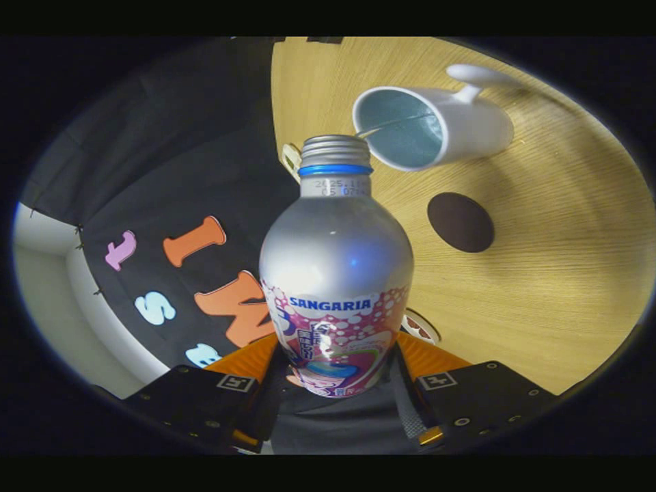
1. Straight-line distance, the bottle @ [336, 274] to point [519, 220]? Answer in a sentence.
The straight-line distance between the bottle @ [336, 274] and point [519, 220] is 162 mm.
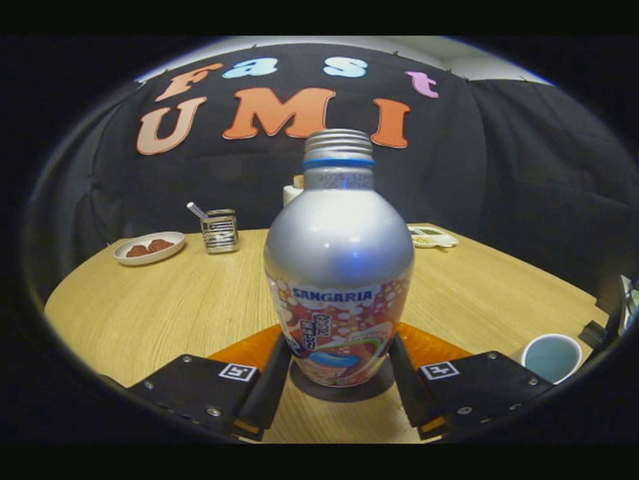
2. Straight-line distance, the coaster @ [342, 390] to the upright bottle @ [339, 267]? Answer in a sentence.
The straight-line distance between the coaster @ [342, 390] and the upright bottle @ [339, 267] is 126 mm.
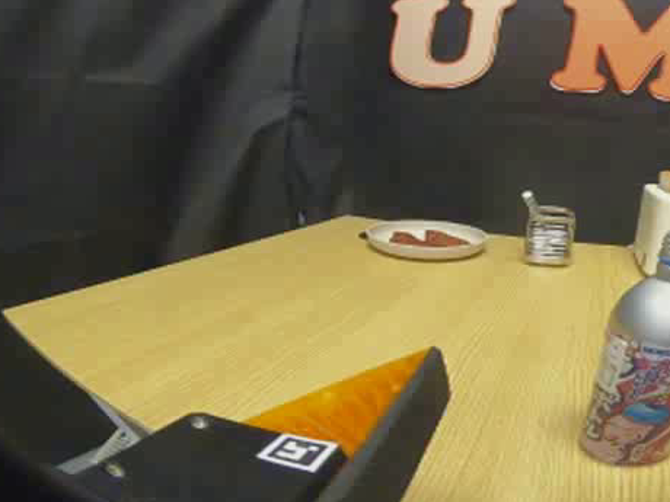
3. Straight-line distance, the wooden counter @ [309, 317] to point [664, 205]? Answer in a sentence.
The straight-line distance between the wooden counter @ [309, 317] and point [664, 205] is 475 mm.
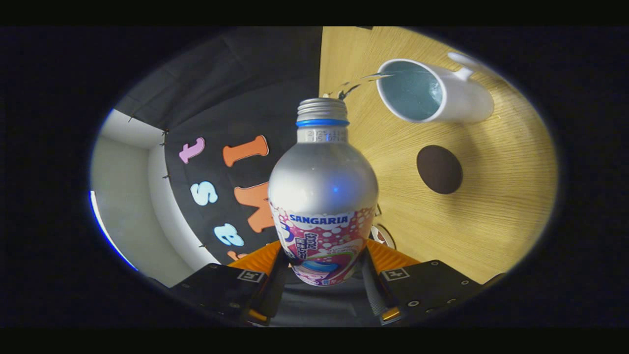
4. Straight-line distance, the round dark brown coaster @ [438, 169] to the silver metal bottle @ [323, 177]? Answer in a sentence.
The straight-line distance between the round dark brown coaster @ [438, 169] and the silver metal bottle @ [323, 177] is 183 mm.
